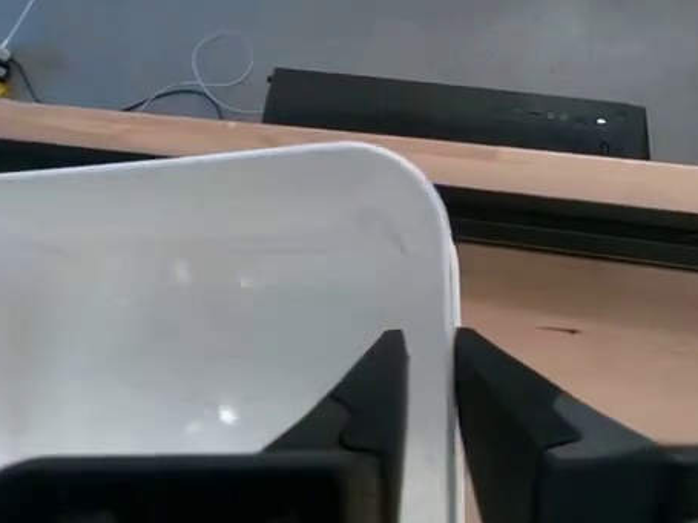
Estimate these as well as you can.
Q1. What is the distance between the camera and pixel (198, 45)? Report lengths in centimeters.
A1. approx. 121.7 cm

Q2. What is the distance between the camera and pixel (229, 129)? Report lengths in centimeters.
A2. approx. 23.4 cm

Q3. What is the distance between the camera and pixel (471, 46)? Report lengths in centimeters.
A3. approx. 107.6 cm

